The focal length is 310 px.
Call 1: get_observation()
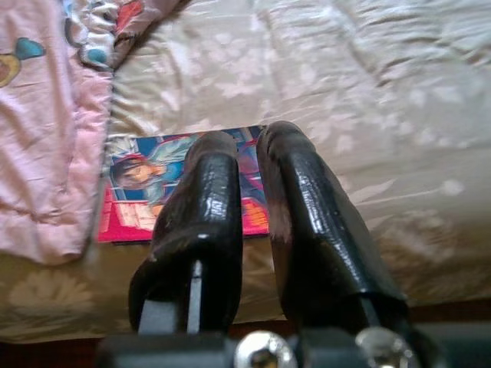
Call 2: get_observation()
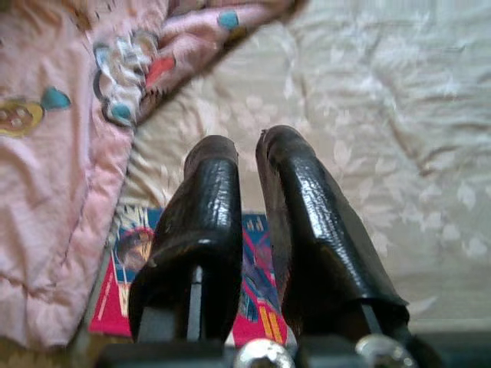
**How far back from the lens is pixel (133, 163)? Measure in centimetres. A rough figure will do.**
44

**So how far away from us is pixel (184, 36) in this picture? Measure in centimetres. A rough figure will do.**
53

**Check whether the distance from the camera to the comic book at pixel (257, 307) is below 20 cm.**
no

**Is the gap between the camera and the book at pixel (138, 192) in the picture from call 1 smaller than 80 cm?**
yes

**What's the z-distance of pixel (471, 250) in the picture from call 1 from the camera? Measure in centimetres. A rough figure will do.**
36

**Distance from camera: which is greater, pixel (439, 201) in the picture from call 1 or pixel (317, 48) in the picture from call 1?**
pixel (317, 48) in the picture from call 1

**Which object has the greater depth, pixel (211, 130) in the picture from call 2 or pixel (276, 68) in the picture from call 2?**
pixel (276, 68) in the picture from call 2

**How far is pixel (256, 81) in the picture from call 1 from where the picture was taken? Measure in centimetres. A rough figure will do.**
47

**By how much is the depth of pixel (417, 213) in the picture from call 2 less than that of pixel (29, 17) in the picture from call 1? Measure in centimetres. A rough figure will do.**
11

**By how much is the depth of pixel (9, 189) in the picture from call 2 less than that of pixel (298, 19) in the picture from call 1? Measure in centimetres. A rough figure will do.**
15

